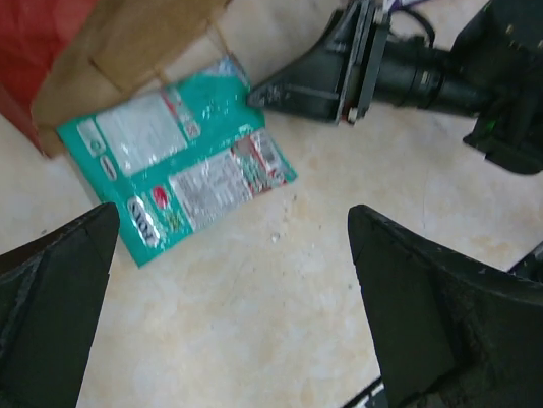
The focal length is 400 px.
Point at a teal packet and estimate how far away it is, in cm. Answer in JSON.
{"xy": [181, 154], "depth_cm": 33.9}
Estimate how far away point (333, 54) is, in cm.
31.8
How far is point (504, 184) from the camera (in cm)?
45.3
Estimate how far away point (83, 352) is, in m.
0.117
